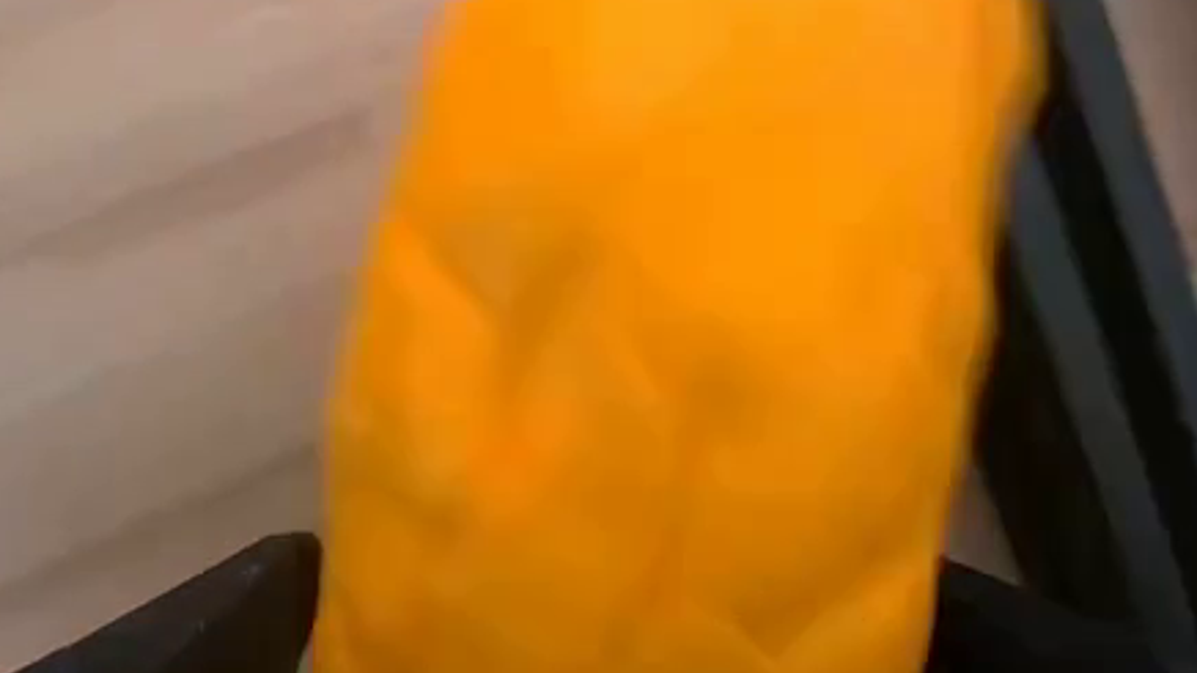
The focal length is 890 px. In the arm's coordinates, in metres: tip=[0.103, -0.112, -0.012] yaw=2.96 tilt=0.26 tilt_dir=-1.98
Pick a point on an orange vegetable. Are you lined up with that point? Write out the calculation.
Orange vegetable: at (663, 410)
Going straight down, the gripper lands at: (589, 568)
Gap right in the picture ≈ -0.001 m
Gap up in the picture ≈ 0.023 m
Picture right, in the arm's axes = (cos(yaw), sin(yaw)) = (cos(2.96), sin(2.96)) = (-0.984, 0.181)
Picture up, in the arm's axes = (-sin(yaw), cos(yaw)) = (-0.181, -0.984)
Move = gap right * picture right + gap up * picture up = -0.001 * (-0.984, 0.181) + 0.023 * (-0.181, -0.984) = (-0.003, -0.023) m
Target = tip + move = (0.103, -0.112) + (-0.003, -0.023) = (0.100, -0.135) m
Length of the move = sqrt((-0.003)^2 + (-0.023)^2) = 0.023 m
Lined up (within 0.02 m)? 0.023 >= 0.02, so no
